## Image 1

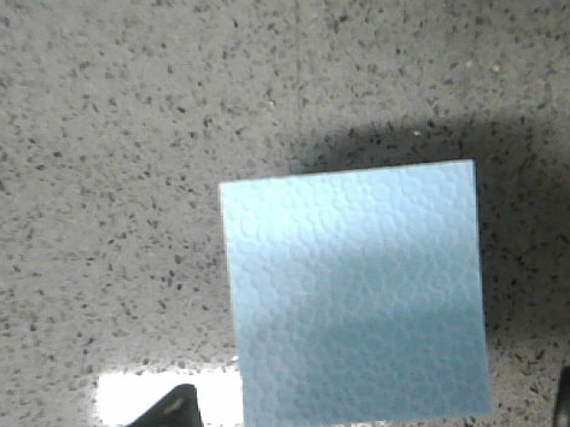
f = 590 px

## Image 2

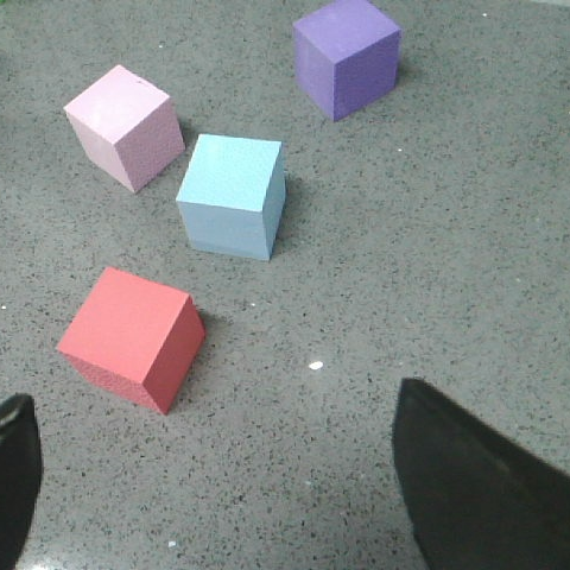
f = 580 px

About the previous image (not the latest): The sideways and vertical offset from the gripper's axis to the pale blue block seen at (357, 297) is 0.7 cm left and 1.2 cm up.
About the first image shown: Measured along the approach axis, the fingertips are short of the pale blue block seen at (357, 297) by 3.2 cm.
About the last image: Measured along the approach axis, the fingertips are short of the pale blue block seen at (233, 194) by 28.0 cm.
